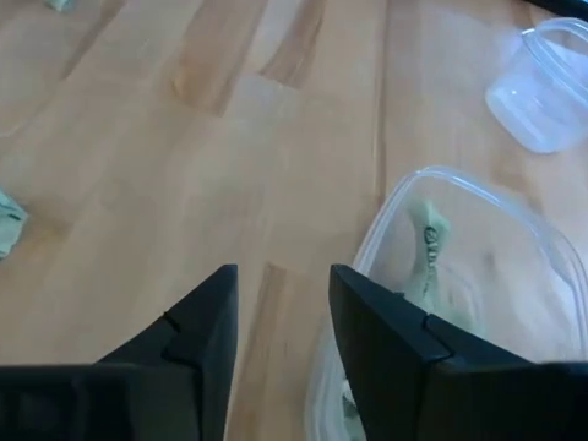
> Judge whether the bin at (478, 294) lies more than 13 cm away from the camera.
Yes.
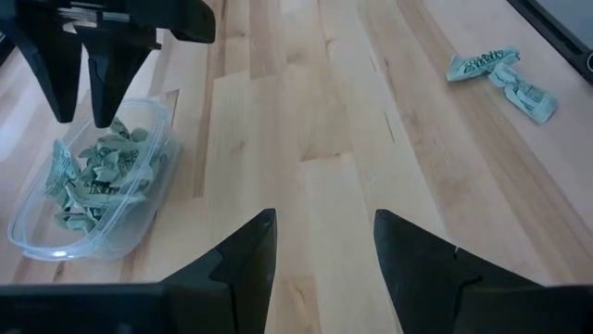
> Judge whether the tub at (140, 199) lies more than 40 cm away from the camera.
No.
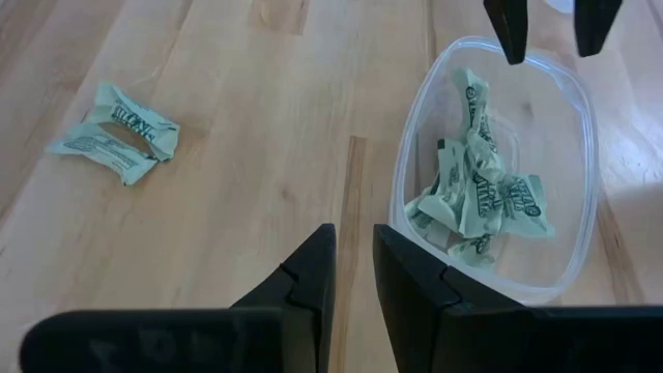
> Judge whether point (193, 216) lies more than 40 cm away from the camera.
No.
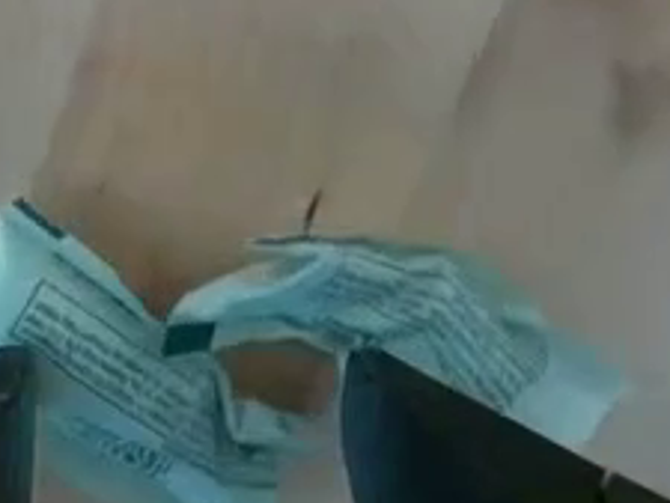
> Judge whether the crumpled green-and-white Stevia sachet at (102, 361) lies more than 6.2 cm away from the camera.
Yes.
